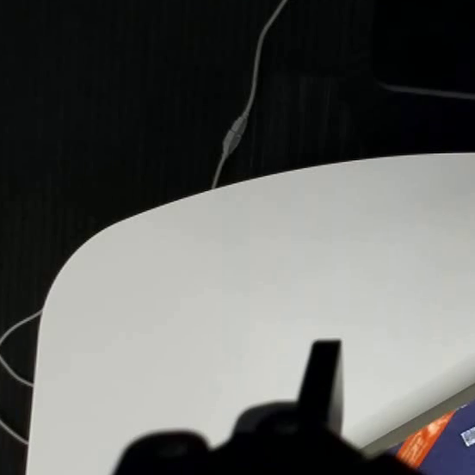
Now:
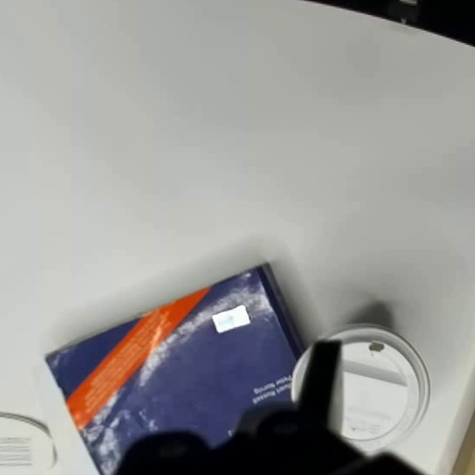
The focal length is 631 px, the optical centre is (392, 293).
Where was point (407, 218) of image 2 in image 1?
out of view
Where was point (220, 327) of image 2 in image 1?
[468, 441]
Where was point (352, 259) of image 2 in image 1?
out of view
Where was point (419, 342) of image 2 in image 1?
out of view
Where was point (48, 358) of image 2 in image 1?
out of view
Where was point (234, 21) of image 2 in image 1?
[435, 182]
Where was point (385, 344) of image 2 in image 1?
out of view
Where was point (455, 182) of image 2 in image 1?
out of view
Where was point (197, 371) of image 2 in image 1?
out of view
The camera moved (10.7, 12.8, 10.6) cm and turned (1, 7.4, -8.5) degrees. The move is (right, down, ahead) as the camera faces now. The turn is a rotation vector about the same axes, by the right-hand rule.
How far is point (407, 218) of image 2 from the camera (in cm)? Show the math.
Match in image 1: out of view, so can't triangulate
Estimated depth ≈ 53.8 cm
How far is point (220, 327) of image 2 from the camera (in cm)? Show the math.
Match in image 1: (468, 441)
Lens distortion: small
With the camera's turn undone = (468, 441) rotated by (-1, -7.4, 8.5) degrees = (363, 455)
Disparity in x = 363 − 220 = 143 px
Pixels from centre = 363 − 392 = -29 px
Depth = (focal length × move right − pixels from centre × move ahead) ÷ disparity = (631 × 10.7 − (-29) × 10.6) ÷ 143 = (6751.7 − (-307.4)) ÷ 143 = 7059.1 ÷ 143 = 49.4 cm
